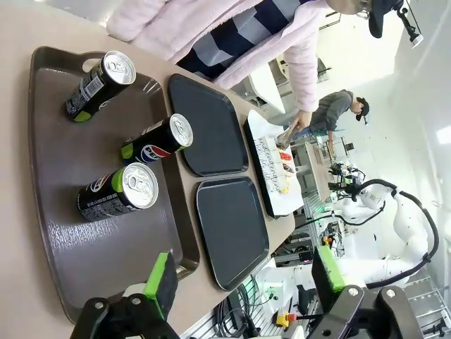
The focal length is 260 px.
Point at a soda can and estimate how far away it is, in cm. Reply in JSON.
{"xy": [170, 135], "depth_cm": 34.3}
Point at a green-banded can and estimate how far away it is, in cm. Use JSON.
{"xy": [113, 73], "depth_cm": 27.0}
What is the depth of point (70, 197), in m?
0.303
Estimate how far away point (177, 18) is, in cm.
56.9
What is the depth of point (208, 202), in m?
0.588
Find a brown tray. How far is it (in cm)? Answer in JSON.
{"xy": [97, 258], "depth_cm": 31.2}
